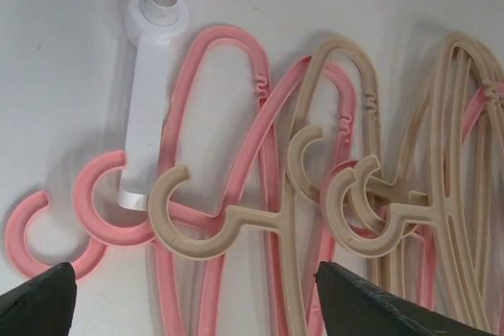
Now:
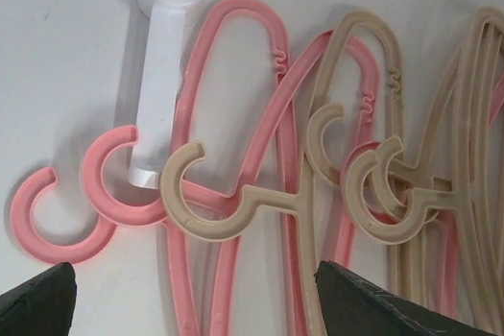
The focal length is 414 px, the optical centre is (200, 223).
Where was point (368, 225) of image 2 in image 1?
[348, 239]
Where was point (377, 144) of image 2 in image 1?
[355, 162]
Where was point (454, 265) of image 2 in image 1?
[432, 277]
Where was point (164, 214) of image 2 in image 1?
[152, 234]
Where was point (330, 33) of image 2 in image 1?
[309, 59]
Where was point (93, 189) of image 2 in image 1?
[84, 211]
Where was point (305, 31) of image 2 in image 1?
[285, 57]
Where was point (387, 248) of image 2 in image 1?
[367, 262]
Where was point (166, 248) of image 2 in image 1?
[155, 266]
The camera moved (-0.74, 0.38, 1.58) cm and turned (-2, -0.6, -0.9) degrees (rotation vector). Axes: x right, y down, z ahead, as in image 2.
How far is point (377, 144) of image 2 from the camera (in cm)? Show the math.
Same point in image 1: (355, 162)
Lens distortion: small
Corrected for the turn = (355, 162) rotated by (2, 0.6, 0.9) degrees = (362, 149)
Shift in x = 362 − 377 = -15 px
Pixels from centre = 362 − 200 = 162 px
Depth = (focal length × move right − pixels from centre × move ahead) ÷ shift = (414 × (-0.74) − 162 × 1.58) ÷ (-15) = (-306.36 − 255.96) ÷ (-15) = -562.32 ÷ (-15) = 37.5 cm
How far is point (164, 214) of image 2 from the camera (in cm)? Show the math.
Same point in image 1: (152, 234)
Lens distortion: small
Corrected for the turn = (152, 234) rotated by (2, 0.6, 0.9) degrees = (156, 219)
Shift in x = 156 − 164 = -8 px, too small to triangulate
Estimated depth ≈ 31.6 cm
